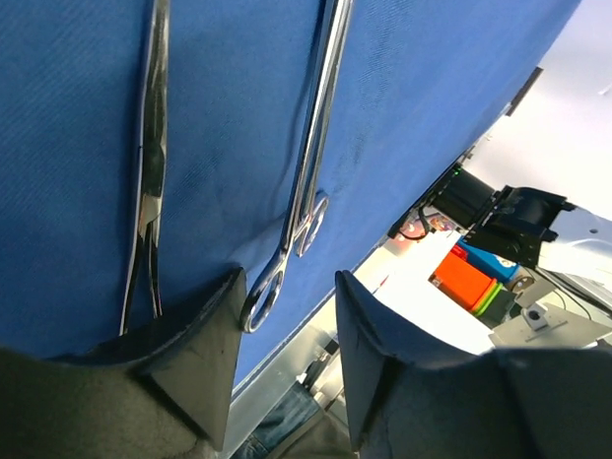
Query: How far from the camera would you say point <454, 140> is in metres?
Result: Approximately 0.357m
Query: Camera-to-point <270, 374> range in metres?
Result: Approximately 0.415m
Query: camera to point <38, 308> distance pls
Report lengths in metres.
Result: Approximately 0.075m
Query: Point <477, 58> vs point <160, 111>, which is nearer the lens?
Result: Point <160, 111>
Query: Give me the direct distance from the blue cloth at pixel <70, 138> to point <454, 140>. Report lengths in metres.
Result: Approximately 0.353m
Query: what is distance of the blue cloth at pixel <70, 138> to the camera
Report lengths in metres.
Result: Approximately 0.056m
